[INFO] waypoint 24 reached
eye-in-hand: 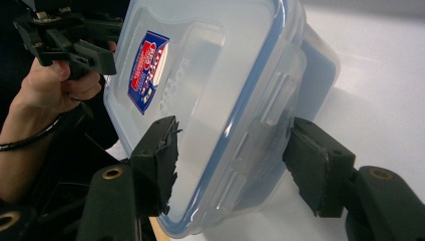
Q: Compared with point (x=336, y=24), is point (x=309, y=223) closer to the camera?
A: Yep.
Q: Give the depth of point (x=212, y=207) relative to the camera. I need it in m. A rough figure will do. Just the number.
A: 0.09
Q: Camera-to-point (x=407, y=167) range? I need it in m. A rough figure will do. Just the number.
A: 0.11
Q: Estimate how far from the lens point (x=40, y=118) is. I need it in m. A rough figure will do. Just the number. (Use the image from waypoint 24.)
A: 0.31
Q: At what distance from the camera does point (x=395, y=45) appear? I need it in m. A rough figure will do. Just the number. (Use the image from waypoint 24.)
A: 0.13
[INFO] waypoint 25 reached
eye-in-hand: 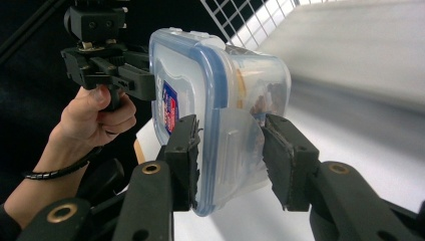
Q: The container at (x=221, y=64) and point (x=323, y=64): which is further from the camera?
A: point (x=323, y=64)
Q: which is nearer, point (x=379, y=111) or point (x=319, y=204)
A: point (x=319, y=204)
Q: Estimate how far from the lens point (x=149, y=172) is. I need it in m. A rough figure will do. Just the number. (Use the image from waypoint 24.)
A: 0.07
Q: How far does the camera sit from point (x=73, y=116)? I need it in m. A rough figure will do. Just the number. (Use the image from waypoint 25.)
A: 0.24
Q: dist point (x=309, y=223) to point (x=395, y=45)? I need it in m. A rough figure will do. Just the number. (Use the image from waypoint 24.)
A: 0.12
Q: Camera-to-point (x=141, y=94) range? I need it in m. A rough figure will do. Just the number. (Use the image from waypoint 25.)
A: 0.18
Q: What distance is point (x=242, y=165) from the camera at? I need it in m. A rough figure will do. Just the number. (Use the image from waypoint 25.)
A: 0.10
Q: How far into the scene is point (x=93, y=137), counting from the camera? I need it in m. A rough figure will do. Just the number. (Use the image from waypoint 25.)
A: 0.28
